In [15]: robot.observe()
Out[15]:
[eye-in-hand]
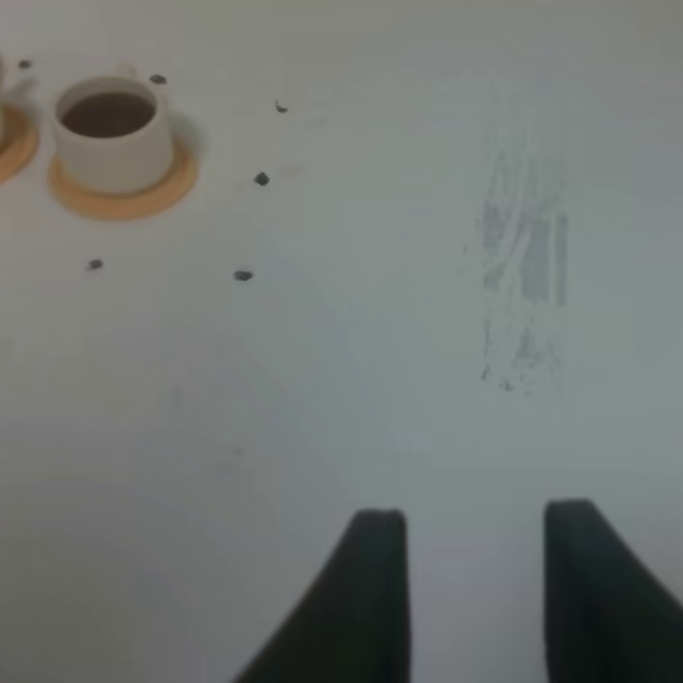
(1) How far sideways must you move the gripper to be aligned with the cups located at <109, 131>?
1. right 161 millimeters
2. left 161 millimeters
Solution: 2
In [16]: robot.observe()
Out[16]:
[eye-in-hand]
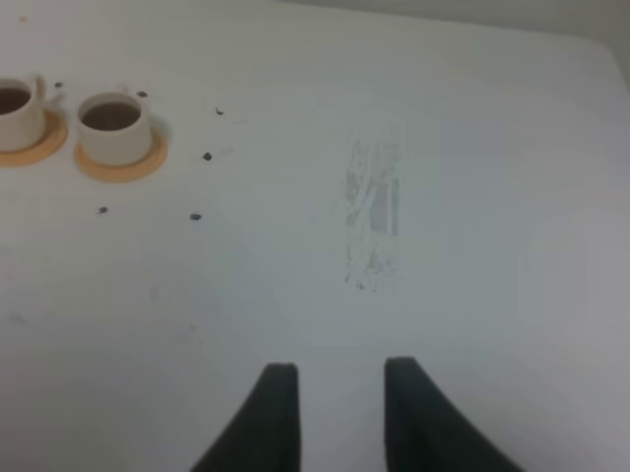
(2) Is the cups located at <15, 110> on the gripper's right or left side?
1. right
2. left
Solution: 2
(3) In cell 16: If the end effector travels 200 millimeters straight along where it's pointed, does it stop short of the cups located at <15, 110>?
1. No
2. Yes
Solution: 2
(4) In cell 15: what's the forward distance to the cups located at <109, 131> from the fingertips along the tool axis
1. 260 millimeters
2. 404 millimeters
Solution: 2
